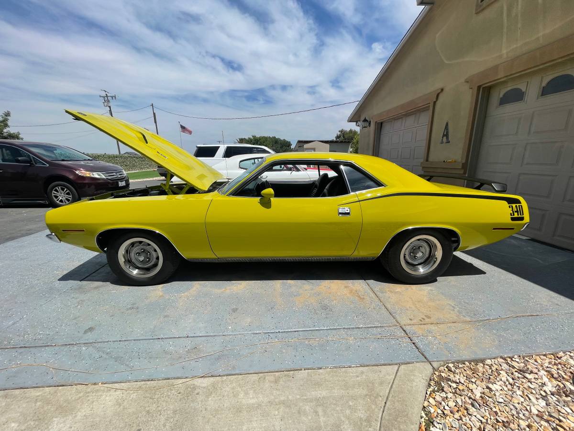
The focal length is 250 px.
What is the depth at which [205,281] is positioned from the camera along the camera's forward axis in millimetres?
2738

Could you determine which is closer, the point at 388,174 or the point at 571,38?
the point at 388,174

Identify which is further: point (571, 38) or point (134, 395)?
point (571, 38)

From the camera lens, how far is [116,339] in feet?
6.27

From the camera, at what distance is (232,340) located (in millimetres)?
1901

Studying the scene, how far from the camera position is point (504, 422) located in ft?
4.32

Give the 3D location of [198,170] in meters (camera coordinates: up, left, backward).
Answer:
(0.57, 1.13, -3.15)

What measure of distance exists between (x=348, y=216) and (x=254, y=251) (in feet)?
3.27

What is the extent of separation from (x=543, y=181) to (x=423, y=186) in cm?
297

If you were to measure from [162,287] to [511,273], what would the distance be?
3.97 m

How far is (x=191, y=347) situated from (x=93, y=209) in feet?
5.46

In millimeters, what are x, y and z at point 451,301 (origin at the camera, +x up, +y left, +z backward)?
(-827, -1582, -2379)

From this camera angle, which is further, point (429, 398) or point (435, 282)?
point (435, 282)

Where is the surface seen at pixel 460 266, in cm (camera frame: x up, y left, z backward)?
(-64, -219, -311)

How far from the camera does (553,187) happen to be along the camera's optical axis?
375 cm

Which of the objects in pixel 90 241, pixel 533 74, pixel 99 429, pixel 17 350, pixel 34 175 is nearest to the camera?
pixel 99 429

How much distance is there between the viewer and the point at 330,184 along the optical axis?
2.78 meters

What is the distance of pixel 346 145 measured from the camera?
37.5 metres

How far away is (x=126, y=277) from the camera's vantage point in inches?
102

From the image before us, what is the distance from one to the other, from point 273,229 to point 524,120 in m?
4.72

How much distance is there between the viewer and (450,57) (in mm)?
5562

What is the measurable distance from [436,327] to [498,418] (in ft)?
2.34

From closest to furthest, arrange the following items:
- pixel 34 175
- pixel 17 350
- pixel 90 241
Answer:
1. pixel 17 350
2. pixel 90 241
3. pixel 34 175
